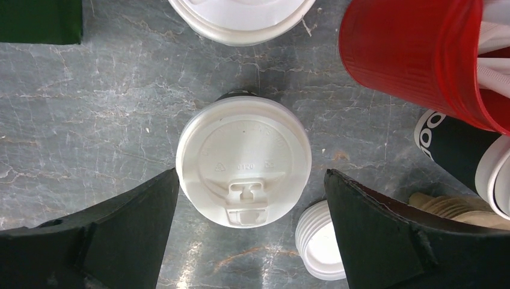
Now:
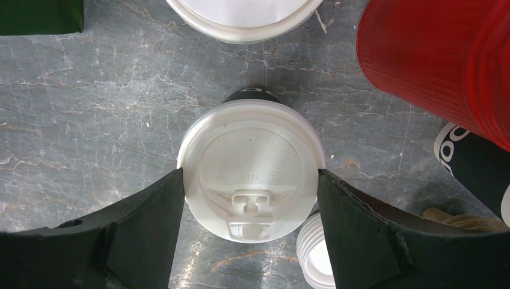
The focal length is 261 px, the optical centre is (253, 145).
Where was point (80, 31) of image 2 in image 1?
[80, 42]
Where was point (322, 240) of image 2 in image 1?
[319, 229]
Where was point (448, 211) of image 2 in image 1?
[431, 194]
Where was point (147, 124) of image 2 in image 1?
[147, 130]
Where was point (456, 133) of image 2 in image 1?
[432, 121]
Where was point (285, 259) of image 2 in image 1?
[285, 254]
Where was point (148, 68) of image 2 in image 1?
[147, 76]
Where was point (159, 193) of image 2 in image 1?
on the gripper
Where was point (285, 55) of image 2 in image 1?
[275, 58]
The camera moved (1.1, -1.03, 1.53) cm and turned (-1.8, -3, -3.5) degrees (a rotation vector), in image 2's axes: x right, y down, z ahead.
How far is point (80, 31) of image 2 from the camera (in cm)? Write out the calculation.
Same point in image 1: (80, 42)
Lens distortion: small
Without the rotation = (80, 42) rotated by (1.8, 3, 3.5) degrees = (104, 26)
Disparity in x = 104 - 80 = 24 px
Pixels from centre = 104 - 253 = -149 px
Depth = (focal length * move right - pixels from centre * move ahead) / disparity = (261 * 1.1 - (-149) * 1.53) / 24 = (287.1 - (-227.97)) / 24 = 515.07 / 24 = 21.5 cm
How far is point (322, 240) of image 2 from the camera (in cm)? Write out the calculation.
Same point in image 1: (319, 229)
Lens distortion: small
Without the rotation = (319, 229) rotated by (1.8, 3, 3.5) degrees = (328, 225)
Disparity in y = 225 - 240 = -15 px
Pixels from centre = 225 - 145 = 80 px
Depth = (focal length * move down - pixels from centre * move ahead) / disparity = (261 * (-1.03) - 80 * 1.53) / (-15) = (-268.83 - 122.4) / (-15) = -391.23 / (-15) = 26.1 cm
